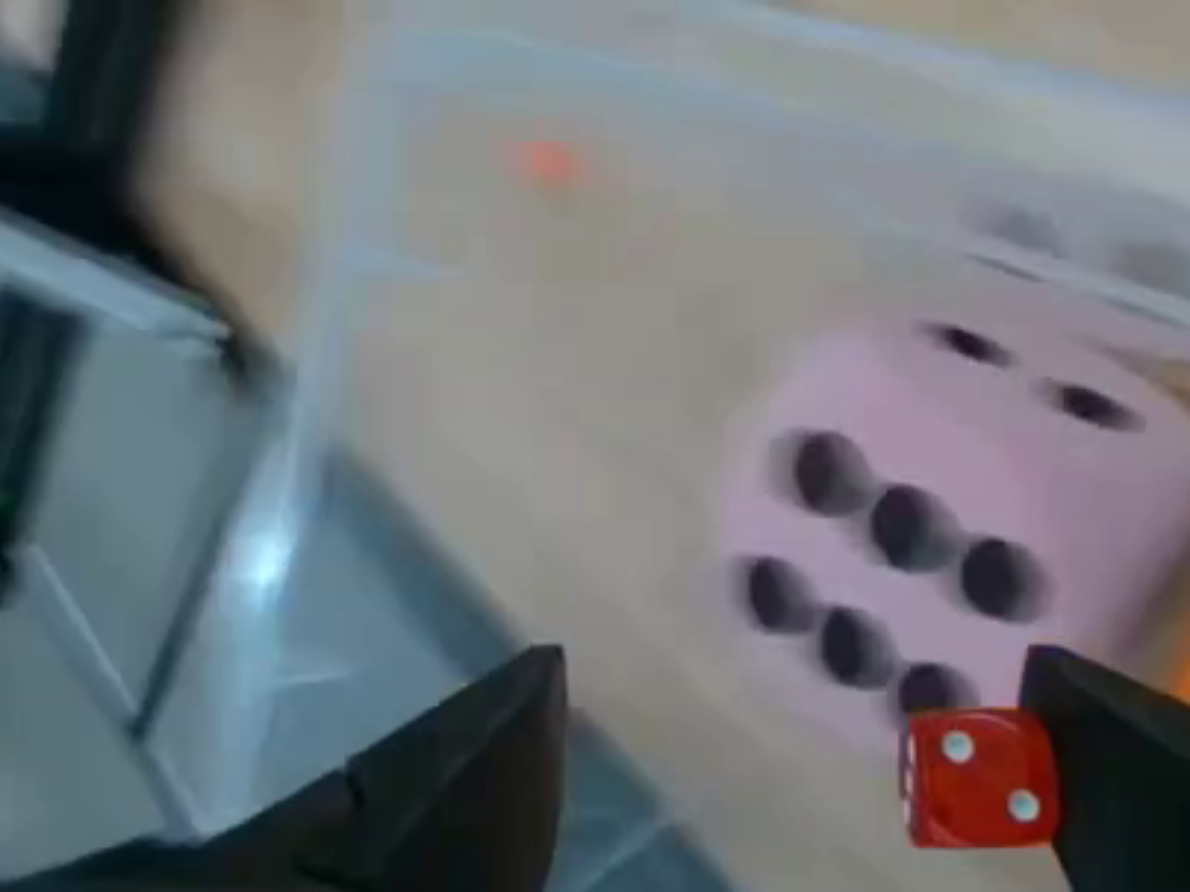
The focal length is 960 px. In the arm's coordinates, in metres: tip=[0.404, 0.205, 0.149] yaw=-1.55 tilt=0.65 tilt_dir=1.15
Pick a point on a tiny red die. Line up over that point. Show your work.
Tiny red die: at (976, 781)
Spot straight below the gripper: (994, 604)
Gap right in the picture ≈ 0.021 m
Gap up in the picture ≈ -0.005 m
Picture right, in the arm's axes = (cos(yaw), sin(yaw)) = (cos(-1.55), sin(-1.55)) = (0.021, -1.000)
Picture up, in the arm's axes = (-sin(yaw), cos(yaw)) = (1.000, 0.021)
Move = gap right * picture right + gap up * picture up = 0.021 * (0.021, -1.000) + (-0.005) * (1.000, 0.021) = (-0.005, -0.021) m
Target = tip + move = (0.404, 0.205) + (-0.005, -0.021) = (0.399, 0.184) m
Distance to move = sqrt((-0.005)^2 + (-0.021)^2) = 0.022 m
Lined up to begin with (within 0.02 m)? 0.022 >= 0.02, so no
